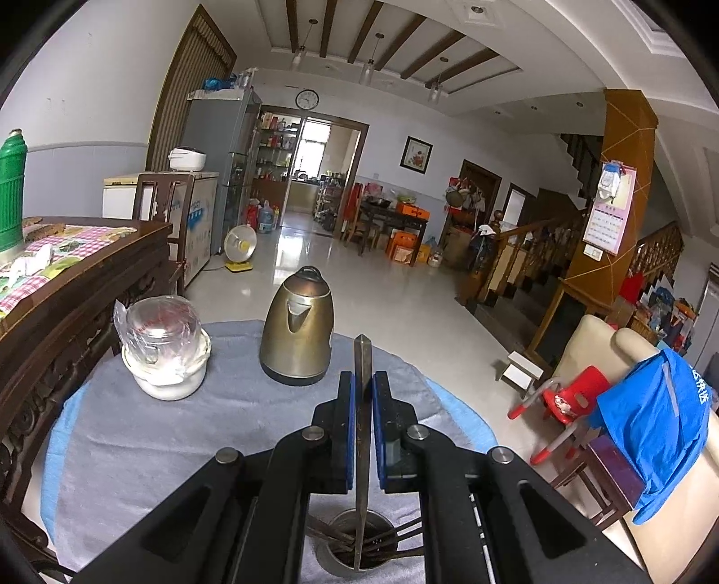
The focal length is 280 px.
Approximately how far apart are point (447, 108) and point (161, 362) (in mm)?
5102

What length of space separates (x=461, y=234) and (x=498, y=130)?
7.710 ft

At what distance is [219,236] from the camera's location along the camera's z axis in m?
2.513

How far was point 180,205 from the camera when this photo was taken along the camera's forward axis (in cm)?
127.4

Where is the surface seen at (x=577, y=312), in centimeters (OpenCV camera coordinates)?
(176.7, 3.3, 172.1)

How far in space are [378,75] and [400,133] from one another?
117.3cm

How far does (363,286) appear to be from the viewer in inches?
117.54

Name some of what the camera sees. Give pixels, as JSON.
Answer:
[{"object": "utensil holder", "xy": [341, 563]}]

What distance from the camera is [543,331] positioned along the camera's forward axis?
6.683ft

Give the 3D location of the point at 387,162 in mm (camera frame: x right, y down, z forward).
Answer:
(501, -2505, 4265)

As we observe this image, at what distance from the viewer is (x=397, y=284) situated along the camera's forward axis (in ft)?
11.053

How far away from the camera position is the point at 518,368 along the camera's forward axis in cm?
181.8

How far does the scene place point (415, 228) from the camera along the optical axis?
14.035 ft

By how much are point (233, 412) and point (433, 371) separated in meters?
1.623

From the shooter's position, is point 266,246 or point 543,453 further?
point 266,246

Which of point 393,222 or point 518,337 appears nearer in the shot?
point 518,337

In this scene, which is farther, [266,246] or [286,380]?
[266,246]

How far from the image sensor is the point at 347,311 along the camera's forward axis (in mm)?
2349
